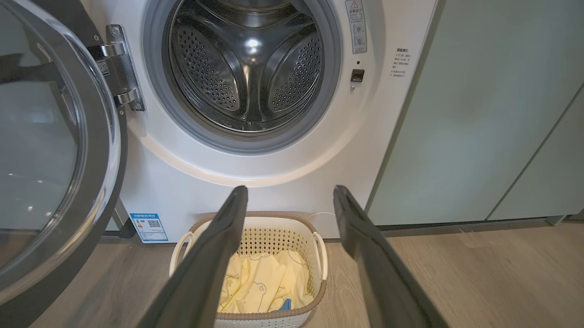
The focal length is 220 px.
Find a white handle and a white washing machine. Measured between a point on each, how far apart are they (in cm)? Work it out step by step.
White handle: pixel (321, 254), depth ≈ 44.9 cm
White washing machine: pixel (216, 138), depth ≈ 45.5 cm
Difference in the image plane ≈ 31.6 cm
Depth difference = 45.5 - 44.9 = 0.6 cm
Distance = sqrt(difference in the image plane^2 + depth difference^2) = sqrt(31.6^2 + 0.6^2) = 31.6 cm
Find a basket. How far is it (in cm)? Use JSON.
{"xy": [276, 233], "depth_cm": 57.0}
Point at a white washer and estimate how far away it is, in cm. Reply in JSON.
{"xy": [185, 171], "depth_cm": 47.2}
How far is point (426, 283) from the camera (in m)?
0.584
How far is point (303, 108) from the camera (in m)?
0.453
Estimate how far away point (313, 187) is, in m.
0.524
